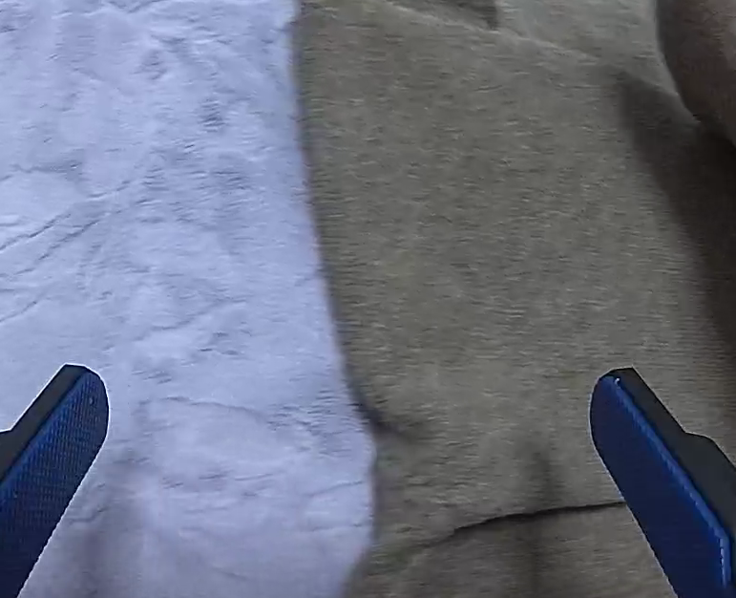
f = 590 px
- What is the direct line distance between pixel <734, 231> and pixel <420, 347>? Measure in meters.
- That's roughly 0.12 meters.
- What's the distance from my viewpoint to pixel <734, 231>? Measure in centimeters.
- That's 18 centimeters.
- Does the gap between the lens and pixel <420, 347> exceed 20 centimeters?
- nope
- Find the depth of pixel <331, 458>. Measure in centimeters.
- It's 15 centimeters away.
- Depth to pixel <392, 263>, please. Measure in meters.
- Pixel <392, 263> sits about 0.16 meters away.
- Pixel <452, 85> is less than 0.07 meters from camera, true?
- nope
